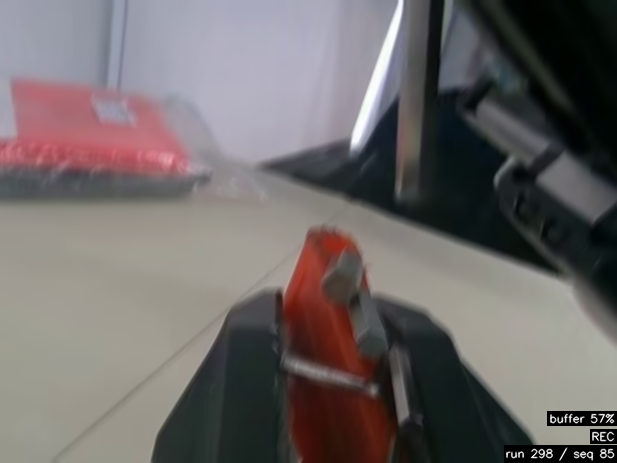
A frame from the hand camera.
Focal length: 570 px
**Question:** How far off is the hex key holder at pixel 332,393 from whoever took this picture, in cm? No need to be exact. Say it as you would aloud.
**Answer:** Eight centimetres

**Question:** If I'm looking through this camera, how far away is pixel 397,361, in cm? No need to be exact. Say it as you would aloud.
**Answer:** Seven centimetres

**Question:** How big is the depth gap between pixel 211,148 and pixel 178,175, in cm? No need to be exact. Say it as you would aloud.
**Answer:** Ten centimetres

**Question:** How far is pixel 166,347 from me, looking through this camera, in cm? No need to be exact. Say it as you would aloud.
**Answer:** Thirty-seven centimetres

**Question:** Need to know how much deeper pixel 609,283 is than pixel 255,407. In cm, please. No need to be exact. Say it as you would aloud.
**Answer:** Five centimetres

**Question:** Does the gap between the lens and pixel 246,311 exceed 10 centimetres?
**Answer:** Nope

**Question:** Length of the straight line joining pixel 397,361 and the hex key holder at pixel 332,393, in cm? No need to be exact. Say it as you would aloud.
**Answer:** One centimetre

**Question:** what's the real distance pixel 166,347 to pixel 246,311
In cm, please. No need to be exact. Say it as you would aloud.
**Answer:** Thirty-one centimetres

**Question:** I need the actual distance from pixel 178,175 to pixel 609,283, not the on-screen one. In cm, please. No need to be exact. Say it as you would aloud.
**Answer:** Fifty-one centimetres

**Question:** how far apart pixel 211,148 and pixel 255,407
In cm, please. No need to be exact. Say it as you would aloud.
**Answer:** Sixty-four centimetres

